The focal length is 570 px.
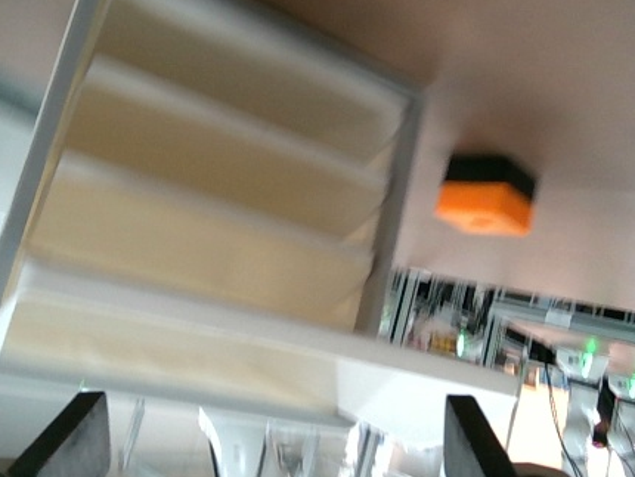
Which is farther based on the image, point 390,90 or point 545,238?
point 545,238

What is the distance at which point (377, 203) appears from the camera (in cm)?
49.0

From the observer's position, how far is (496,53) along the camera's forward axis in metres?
0.396

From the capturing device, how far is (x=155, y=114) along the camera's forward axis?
0.402m

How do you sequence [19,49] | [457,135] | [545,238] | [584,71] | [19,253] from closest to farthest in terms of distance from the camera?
[19,253] < [584,71] < [457,135] < [19,49] < [545,238]

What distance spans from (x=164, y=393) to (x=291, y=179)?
7.33 inches

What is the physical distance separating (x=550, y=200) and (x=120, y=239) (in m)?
0.502

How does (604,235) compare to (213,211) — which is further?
(604,235)

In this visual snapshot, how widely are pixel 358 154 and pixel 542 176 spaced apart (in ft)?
0.793

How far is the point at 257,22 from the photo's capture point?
0.417 meters

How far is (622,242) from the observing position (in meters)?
0.773

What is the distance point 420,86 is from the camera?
47.8cm

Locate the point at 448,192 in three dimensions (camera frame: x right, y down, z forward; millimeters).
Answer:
(143, -50, 626)

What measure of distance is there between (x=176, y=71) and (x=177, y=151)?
5.8 centimetres

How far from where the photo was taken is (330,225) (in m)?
0.471

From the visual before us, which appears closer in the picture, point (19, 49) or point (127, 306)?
point (127, 306)

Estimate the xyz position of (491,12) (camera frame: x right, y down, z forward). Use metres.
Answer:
(0.109, -0.142, 0.352)

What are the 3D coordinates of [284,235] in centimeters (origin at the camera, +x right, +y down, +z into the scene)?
(-2.5, -0.3, 43.5)

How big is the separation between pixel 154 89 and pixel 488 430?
1.098 feet

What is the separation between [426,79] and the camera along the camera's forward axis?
464 mm

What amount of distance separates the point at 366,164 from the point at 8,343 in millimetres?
296

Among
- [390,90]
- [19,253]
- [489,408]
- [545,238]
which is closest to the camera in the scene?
[19,253]

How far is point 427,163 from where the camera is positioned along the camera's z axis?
667mm
